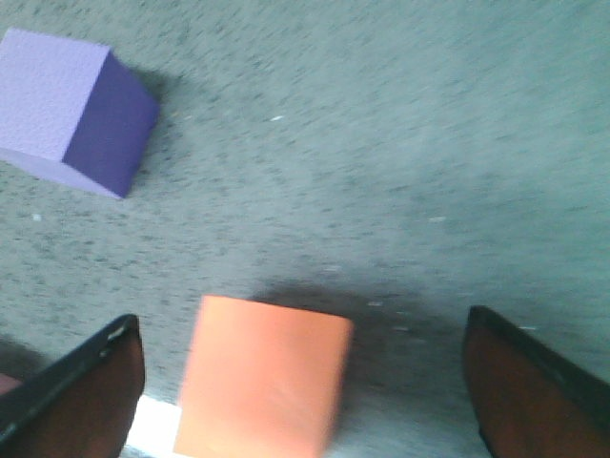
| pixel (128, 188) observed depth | 27.1 centimetres |
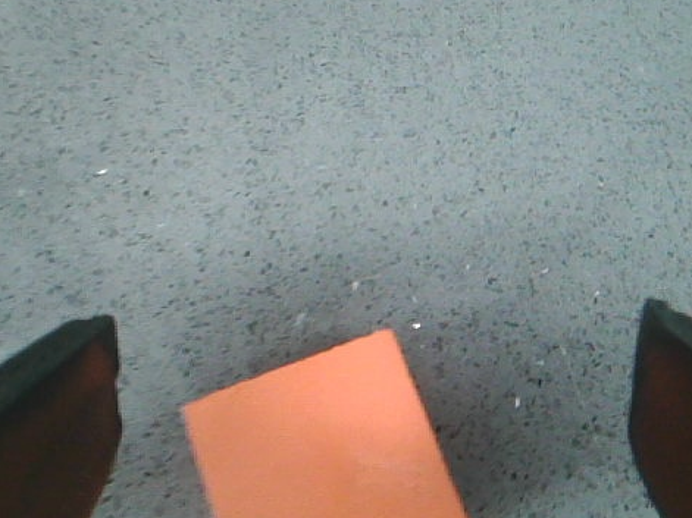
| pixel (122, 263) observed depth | 26.7 centimetres |
